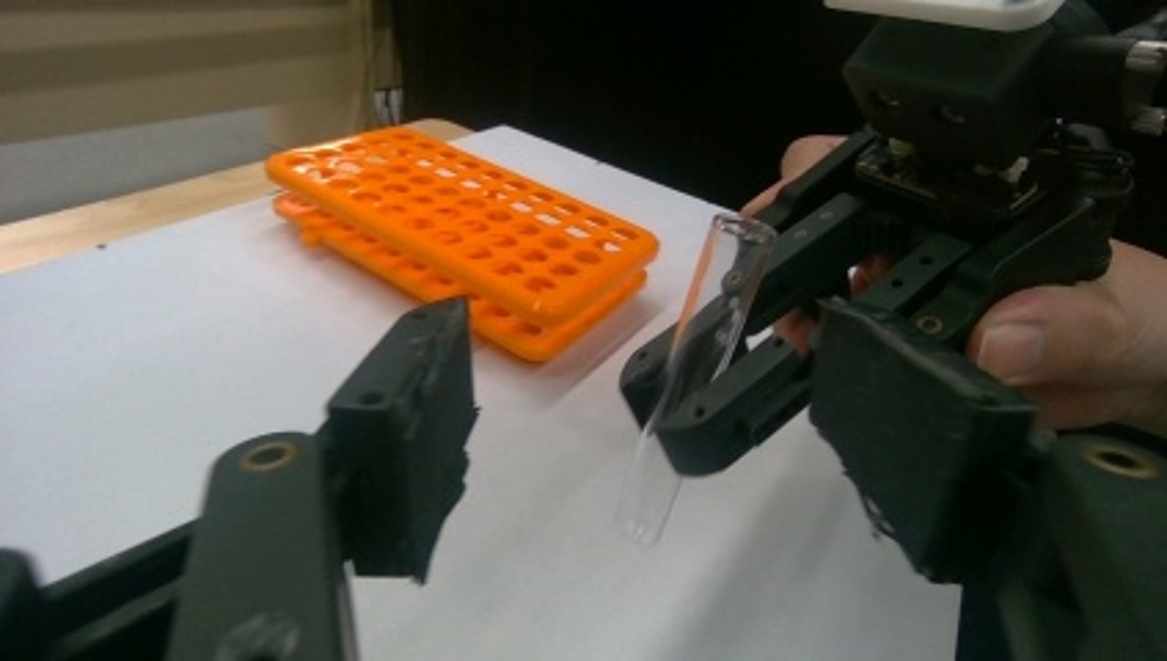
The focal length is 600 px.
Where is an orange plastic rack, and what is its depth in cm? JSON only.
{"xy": [444, 221], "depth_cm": 35.9}
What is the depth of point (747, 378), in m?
0.144
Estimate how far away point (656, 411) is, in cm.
15.1
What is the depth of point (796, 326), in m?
0.189
